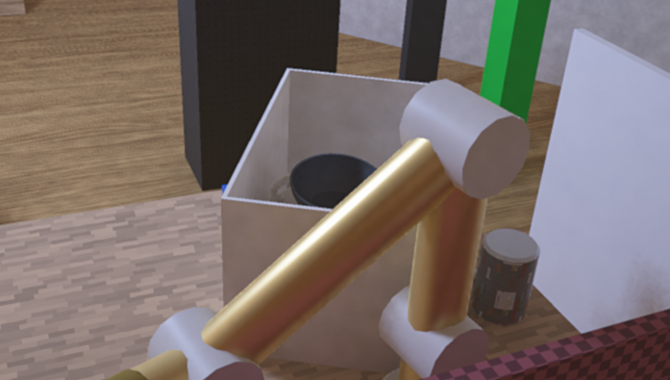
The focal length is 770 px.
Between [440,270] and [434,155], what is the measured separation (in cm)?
12.6

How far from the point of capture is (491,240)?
3.230 feet

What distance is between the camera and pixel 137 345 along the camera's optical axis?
945mm

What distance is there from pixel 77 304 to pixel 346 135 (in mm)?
461

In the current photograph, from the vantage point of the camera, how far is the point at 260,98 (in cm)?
239.2

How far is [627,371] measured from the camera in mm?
653

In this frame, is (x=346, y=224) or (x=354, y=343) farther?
(x=354, y=343)

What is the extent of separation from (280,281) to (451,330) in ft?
0.61

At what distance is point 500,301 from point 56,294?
1.901 ft

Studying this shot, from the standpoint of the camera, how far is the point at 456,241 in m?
0.70

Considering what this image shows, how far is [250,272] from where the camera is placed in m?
0.88

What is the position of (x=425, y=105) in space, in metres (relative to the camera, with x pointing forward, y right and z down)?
(0.674, 0.080, -0.074)

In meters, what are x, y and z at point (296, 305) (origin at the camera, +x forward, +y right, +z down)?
(0.684, -0.034, 0.102)

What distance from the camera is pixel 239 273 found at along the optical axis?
34.61 inches

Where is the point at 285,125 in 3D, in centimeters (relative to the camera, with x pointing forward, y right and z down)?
(117.3, -7.5, -9.8)

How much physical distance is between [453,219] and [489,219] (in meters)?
1.78

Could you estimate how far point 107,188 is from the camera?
2469mm

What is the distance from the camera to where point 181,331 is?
0.71 metres

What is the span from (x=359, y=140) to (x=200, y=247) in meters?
0.29
